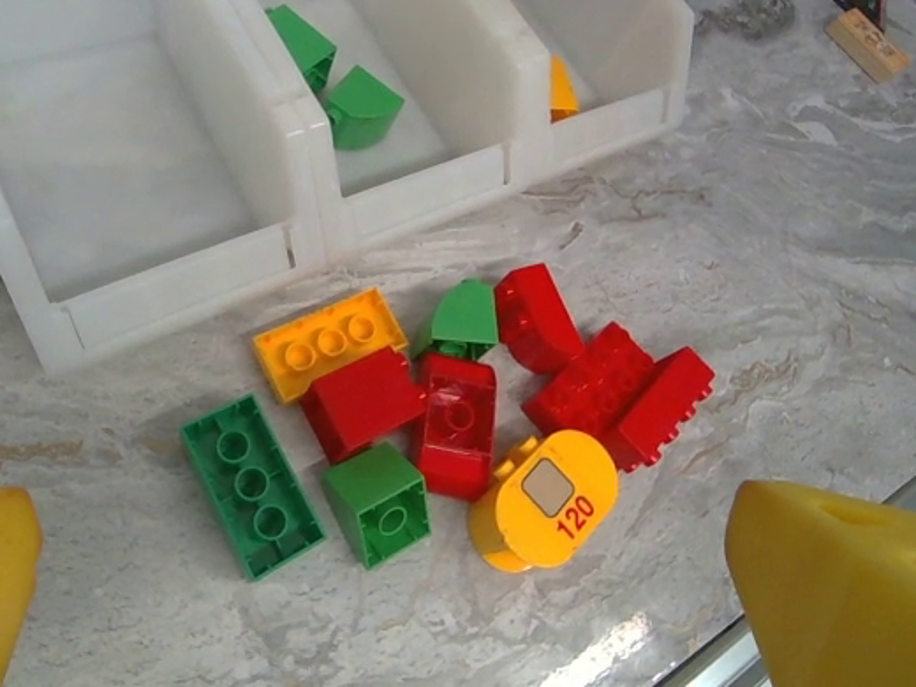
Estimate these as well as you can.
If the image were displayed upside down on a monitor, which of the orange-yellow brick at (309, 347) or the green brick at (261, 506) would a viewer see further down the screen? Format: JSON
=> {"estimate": "the orange-yellow brick"}
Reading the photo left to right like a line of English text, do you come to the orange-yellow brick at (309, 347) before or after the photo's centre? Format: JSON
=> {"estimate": "before"}
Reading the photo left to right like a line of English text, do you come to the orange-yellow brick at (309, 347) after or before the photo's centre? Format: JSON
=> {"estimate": "before"}
